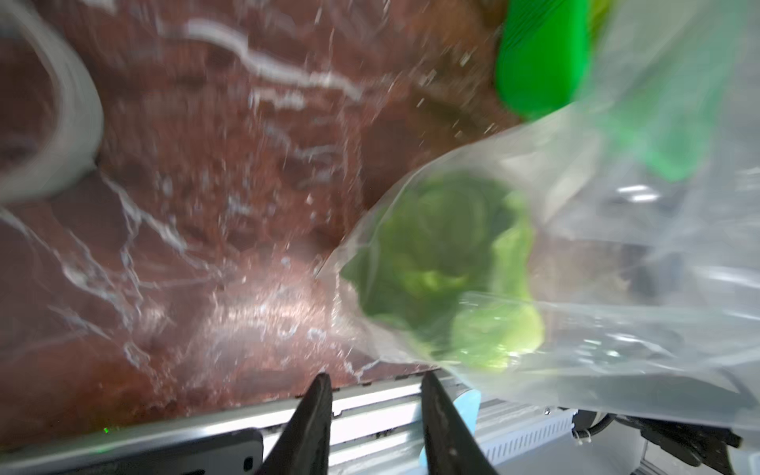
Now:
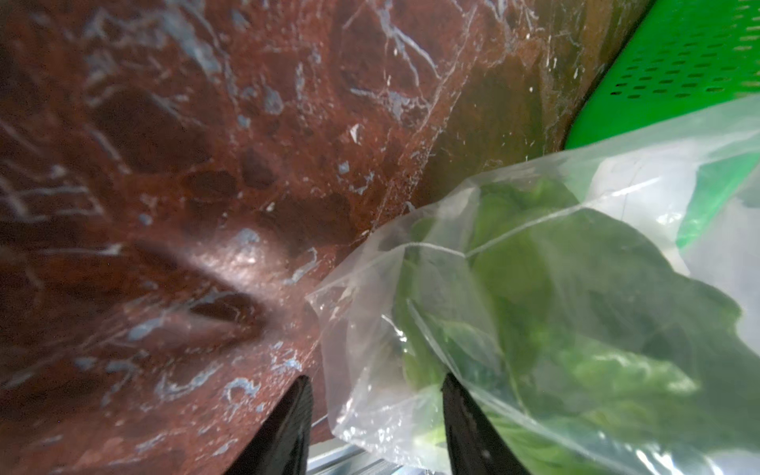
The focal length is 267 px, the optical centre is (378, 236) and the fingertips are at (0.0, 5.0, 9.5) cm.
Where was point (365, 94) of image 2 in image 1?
[305, 184]
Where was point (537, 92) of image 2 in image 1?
[428, 100]
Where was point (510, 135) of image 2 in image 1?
[424, 134]
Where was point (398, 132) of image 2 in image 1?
[332, 185]
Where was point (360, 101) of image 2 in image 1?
[304, 188]
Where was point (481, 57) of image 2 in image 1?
[362, 122]
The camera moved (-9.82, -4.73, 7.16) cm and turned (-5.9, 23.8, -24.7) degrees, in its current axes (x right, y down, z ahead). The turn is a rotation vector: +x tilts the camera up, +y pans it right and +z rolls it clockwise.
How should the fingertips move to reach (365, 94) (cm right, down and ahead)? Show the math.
Same point in image 1: (305, 184)
Lens distortion: small
With the camera's turn undone = (305, 184) rotated by (5.9, -23.8, 24.7) degrees = (206, 80)
Shift in x = 206 - 365 = -159 px
Pixels from centre = 206 - 378 = -172 px
Depth = (focal length * move right - pixels from centre * move ahead) / shift = (267 * (-9.82) - (-172) * 7.16) / (-159) = (-2621.94 - (-1231.52)) / (-159) = -1390.42 / (-159) = 8.7 cm
Right of the camera ~ -0.4 cm
Down from the camera ~ -4.4 cm
Offset = (right, down, depth) - fingertips = (-0.4, -4.4, 8.7) - (0.0, 5.0, 9.5) = (-0.4, -9.4, -0.8) cm
Between the fingers? no
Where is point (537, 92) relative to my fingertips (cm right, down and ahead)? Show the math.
Same point in image 1: (428, 100)
Lens distortion: small
With the camera's turn undone = (428, 100) rotated by (5.9, -23.8, 24.7) degrees = (379, 81)
Shift in x = 379 - 537 = -158 px
Pixels from centre = 379 - 378 = 1 px
Depth = (focal length * move right - pixels from centre * move ahead) / shift = (267 * (-9.82) - 1 * 7.16) / (-158) = (-2621.94 - 7.16) / (-158) = -2629.1 / (-158) = 16.6 cm
Right of the camera ~ 9.9 cm
Down from the camera ~ -8.4 cm
Offset = (right, down, depth) - fingertips = (9.9, -8.4, 16.6) - (0.0, 5.0, 9.5) = (9.9, -13.4, 7.1) cm
Between the fingers? no
